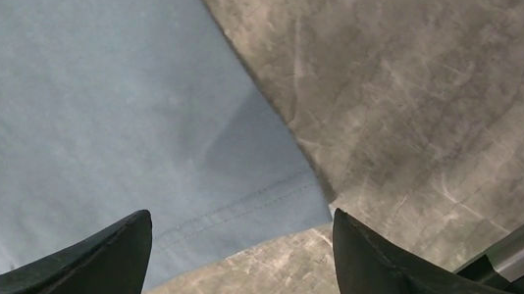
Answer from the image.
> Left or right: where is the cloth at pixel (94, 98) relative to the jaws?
Left.
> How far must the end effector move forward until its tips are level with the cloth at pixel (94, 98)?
Roughly 5.3 cm.
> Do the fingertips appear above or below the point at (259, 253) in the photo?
Above.
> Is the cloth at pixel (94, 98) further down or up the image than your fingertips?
Up.
